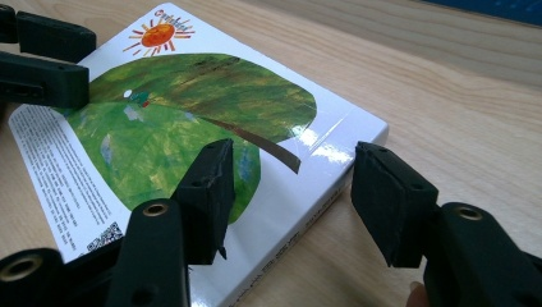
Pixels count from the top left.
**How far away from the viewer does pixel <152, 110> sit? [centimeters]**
13.9 cm

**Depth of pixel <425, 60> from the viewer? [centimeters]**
14.0 cm

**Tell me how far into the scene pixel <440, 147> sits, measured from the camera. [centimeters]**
11.8 cm

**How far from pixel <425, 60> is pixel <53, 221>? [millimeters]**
187 mm

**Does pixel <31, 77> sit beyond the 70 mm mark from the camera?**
yes

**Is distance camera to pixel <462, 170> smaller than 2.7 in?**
no

